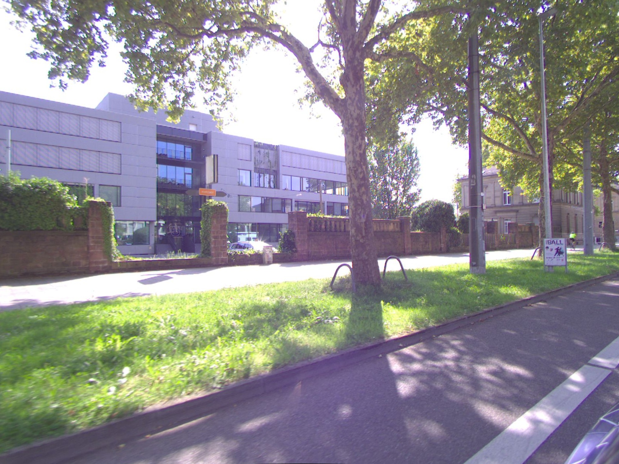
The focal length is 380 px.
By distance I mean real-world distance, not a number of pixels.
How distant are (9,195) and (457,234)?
91.1 feet

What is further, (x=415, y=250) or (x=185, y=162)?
(x=185, y=162)

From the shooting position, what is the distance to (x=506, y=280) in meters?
10.1

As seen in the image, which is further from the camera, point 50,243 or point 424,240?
point 424,240

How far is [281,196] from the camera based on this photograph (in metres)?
62.0

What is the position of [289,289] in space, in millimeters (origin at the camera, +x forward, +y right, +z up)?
(8981, -453, -1278)

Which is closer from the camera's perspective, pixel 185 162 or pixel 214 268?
pixel 214 268

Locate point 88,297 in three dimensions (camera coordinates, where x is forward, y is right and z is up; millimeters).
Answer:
(8401, -4882, -1394)

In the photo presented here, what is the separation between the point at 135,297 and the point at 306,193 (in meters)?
57.9

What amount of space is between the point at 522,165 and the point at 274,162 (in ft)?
126

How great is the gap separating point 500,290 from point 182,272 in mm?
9821

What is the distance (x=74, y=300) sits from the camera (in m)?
7.62

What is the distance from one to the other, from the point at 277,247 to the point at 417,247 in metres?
11.8

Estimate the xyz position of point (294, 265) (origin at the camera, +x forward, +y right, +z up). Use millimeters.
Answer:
(16476, -658, -1383)

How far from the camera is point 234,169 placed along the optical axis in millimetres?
56336

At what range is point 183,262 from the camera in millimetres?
15435

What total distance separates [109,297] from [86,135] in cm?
4262

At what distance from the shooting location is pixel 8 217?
11.9m

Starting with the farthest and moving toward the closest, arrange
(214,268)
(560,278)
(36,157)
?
(36,157) > (214,268) > (560,278)

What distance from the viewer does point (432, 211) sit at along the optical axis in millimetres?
28361

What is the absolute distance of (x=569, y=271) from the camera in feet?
40.4

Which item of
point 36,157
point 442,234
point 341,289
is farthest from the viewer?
point 36,157

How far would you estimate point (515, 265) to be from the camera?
49.3ft
